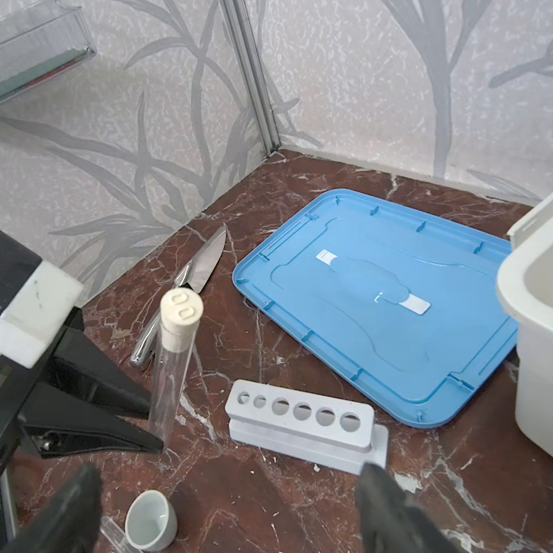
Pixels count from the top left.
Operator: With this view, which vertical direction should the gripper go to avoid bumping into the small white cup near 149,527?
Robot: up
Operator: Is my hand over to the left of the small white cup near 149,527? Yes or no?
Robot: no
